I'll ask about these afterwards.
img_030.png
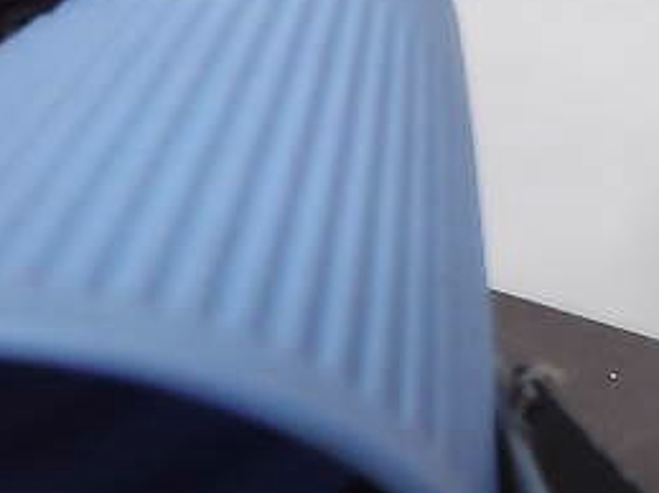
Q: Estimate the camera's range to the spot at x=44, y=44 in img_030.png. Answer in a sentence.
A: The photo places the spot at x=44, y=44 in img_030.png at a depth of 13.0 cm.
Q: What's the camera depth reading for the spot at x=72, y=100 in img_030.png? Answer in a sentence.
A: The distance between the lens and the spot at x=72, y=100 in img_030.png is 11.4 cm.
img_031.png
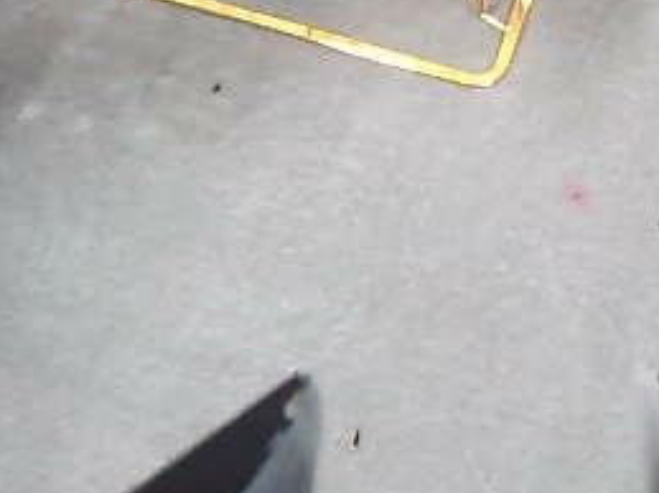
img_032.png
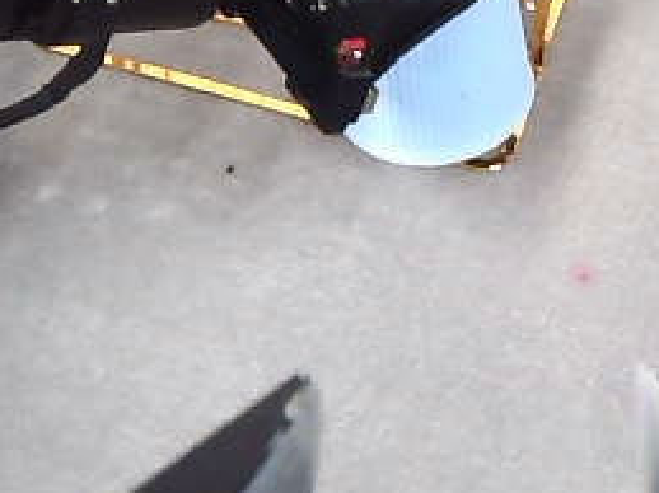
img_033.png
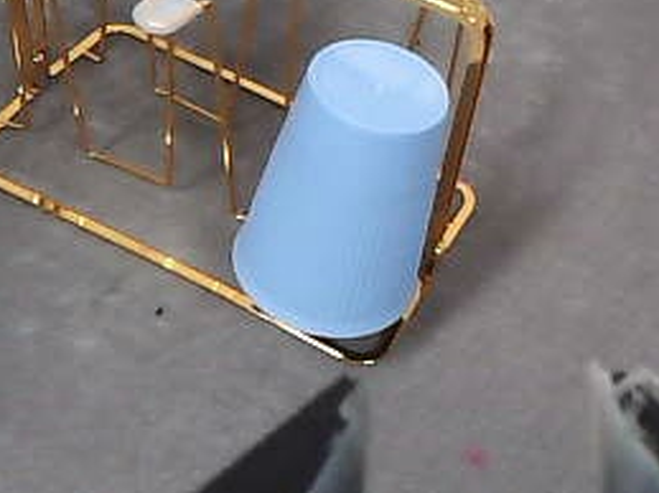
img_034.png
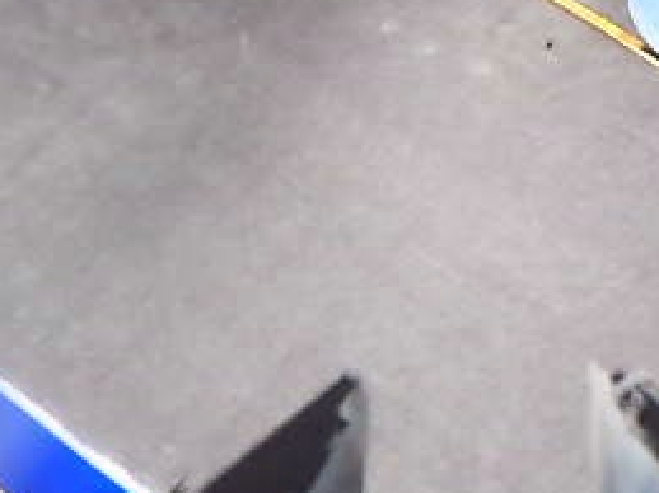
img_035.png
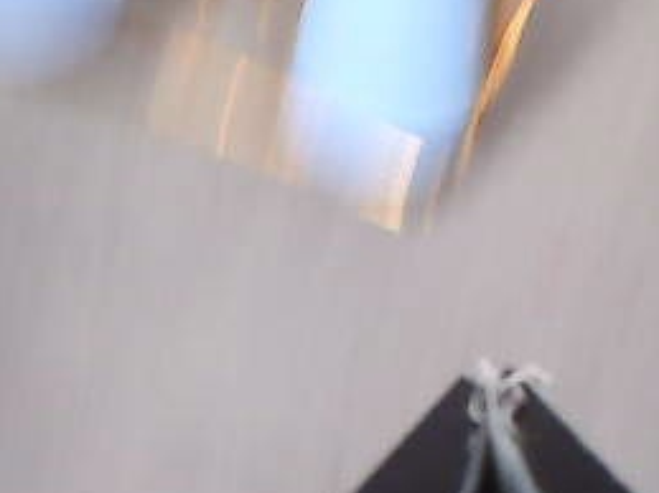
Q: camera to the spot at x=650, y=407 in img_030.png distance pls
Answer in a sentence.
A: The distance between the lens and the spot at x=650, y=407 in img_030.png is 75.9 cm.
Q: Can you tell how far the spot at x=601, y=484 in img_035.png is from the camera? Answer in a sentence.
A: From where the picture was taken, the spot at x=601, y=484 in img_035.png is about 10.1 cm away.
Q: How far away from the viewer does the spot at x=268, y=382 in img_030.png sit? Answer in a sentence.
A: The distance between the lens and the spot at x=268, y=382 in img_030.png is 8.4 cm.
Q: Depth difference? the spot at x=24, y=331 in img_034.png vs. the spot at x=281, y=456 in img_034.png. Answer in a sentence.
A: Along the optical axis, the spot at x=24, y=331 in img_034.png is offset behind the spot at x=281, y=456 in img_034.png by 35.9 cm.
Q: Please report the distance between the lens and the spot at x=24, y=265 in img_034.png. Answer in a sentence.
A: The spot at x=24, y=265 in img_034.png lies at roughly 48.1 cm from the camera.
